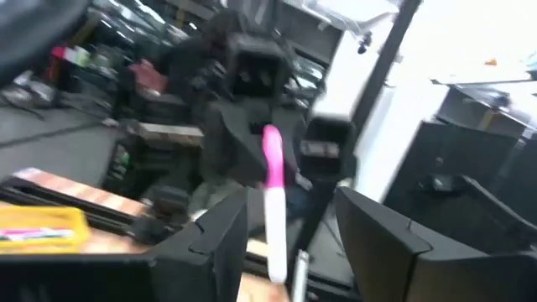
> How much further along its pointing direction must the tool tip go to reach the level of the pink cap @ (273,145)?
Approx. 7 cm.
